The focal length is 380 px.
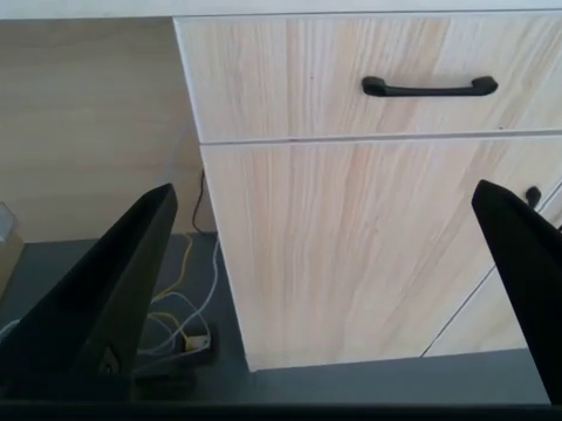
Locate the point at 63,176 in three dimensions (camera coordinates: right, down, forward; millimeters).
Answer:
(-628, -100, 1143)

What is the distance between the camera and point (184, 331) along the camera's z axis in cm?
112.0

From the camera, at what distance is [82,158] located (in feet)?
3.578

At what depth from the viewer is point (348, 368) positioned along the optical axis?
1.050 meters

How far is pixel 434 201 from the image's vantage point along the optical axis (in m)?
0.531

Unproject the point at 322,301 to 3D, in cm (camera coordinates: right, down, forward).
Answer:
(8.4, 18.6, 78.7)

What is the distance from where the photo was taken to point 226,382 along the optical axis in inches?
41.08

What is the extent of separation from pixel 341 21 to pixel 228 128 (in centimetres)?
14.6

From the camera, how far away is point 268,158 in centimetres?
42.5

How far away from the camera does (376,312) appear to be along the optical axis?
2.906 ft

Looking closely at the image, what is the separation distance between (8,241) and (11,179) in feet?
0.762

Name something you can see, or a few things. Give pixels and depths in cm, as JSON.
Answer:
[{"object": "drawer handle", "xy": [430, 91], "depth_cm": 35.5}]

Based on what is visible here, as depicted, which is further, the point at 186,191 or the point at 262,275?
the point at 186,191

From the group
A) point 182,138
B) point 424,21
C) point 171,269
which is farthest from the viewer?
point 171,269

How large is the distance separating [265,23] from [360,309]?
689mm

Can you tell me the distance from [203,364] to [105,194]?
59.4 cm

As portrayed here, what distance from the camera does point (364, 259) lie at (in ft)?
2.149

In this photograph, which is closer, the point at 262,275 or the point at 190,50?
the point at 190,50
